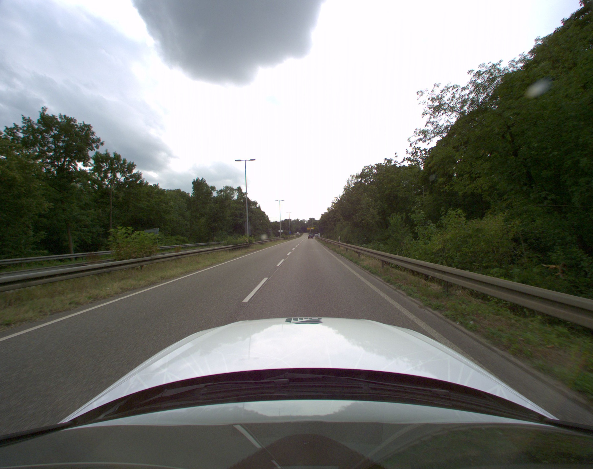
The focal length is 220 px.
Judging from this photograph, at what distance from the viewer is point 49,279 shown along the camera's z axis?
548 cm

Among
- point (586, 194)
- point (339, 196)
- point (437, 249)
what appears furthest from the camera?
point (339, 196)

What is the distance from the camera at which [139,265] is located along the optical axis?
332 inches

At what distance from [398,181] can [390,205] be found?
3.38 meters

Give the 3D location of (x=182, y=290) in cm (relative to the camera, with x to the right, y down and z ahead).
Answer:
(-340, 162, 636)

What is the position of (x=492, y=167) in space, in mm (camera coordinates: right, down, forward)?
(5550, -1867, 6428)

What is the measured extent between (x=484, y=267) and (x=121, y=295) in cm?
1190

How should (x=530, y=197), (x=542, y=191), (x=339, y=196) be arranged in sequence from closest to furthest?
1. (x=542, y=191)
2. (x=530, y=197)
3. (x=339, y=196)

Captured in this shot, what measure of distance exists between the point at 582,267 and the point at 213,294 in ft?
28.3

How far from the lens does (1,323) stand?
151 inches

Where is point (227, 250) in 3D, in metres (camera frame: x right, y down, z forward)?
(-5.97, 1.37, 18.14)

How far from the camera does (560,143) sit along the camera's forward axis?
15.7ft

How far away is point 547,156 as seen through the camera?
16.6 feet

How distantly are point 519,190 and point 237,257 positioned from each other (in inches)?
568

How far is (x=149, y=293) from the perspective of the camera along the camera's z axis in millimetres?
6094

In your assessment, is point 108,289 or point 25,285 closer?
point 25,285

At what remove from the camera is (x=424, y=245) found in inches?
426

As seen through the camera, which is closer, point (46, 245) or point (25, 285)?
point (25, 285)

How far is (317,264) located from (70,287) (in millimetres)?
8894

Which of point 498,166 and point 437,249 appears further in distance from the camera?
point 437,249

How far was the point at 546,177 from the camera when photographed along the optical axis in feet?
19.6

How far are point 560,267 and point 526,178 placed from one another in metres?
2.38

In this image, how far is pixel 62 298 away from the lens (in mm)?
5112
